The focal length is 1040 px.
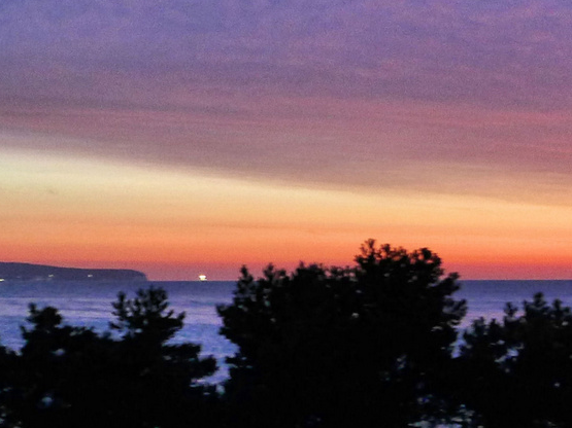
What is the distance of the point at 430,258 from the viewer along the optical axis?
746 inches

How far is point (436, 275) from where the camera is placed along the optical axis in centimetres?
1892

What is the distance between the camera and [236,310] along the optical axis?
61.2 feet

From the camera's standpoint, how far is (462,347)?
59.5ft

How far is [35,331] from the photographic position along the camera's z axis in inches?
660

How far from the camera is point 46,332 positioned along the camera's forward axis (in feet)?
54.5

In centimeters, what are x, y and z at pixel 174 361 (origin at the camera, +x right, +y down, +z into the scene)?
(-175, 232, 1630)

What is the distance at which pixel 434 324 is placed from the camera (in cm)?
1848

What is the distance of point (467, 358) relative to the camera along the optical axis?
1734cm

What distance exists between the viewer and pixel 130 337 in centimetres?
1628
